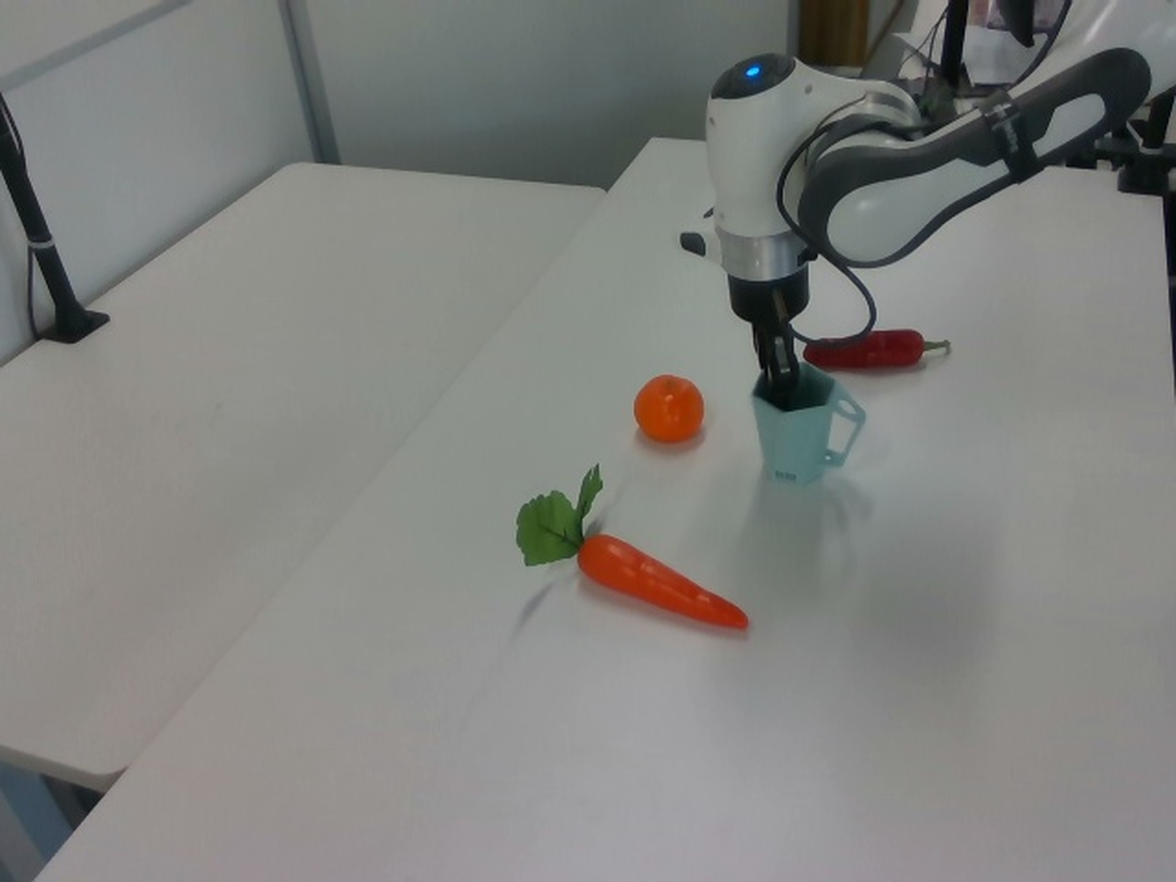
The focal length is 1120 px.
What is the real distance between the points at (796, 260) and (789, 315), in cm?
6.1
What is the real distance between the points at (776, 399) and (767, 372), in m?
0.038
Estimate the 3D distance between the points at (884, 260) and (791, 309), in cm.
16.3
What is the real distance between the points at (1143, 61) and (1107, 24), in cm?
3.6
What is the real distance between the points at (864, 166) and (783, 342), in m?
0.242
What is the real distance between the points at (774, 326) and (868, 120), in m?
0.220
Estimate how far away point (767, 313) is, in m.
1.027
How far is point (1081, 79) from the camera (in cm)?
78.4
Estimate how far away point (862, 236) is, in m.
0.850
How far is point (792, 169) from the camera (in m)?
0.928
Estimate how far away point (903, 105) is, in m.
0.905
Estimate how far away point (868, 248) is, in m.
0.858
